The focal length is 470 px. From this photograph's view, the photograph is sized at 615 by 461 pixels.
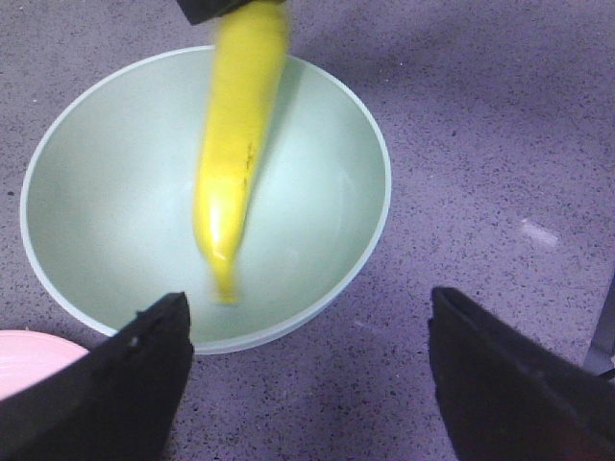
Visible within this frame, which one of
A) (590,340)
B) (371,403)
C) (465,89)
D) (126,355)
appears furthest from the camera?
(465,89)

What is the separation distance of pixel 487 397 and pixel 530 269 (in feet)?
0.904

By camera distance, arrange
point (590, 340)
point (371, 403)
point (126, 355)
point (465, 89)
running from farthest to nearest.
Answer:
1. point (465, 89)
2. point (590, 340)
3. point (371, 403)
4. point (126, 355)

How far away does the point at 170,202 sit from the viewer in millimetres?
333

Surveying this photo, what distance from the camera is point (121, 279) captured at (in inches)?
10.75

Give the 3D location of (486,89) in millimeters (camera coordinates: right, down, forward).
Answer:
(158, -108, 422)

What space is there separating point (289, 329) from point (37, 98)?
0.325 m

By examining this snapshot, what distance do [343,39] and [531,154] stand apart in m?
0.199

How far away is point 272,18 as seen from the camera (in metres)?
0.244

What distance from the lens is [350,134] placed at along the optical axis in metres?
0.298

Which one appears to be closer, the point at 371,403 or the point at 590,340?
the point at 371,403

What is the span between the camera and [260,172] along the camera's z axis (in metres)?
0.348

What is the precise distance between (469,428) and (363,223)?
185mm

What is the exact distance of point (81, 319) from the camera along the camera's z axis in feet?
0.687

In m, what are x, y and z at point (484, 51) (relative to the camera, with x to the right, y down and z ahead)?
(0.165, -0.150, 0.447)

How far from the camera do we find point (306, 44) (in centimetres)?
44.6

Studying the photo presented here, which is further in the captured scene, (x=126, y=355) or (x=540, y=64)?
(x=540, y=64)

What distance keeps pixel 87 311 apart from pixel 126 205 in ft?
0.359

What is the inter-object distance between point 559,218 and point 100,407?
35.6 cm

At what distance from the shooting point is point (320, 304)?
0.214 metres

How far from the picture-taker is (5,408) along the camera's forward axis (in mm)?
69

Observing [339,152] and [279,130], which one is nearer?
[339,152]

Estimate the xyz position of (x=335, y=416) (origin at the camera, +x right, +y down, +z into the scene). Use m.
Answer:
(0.016, 0.121, 0.281)
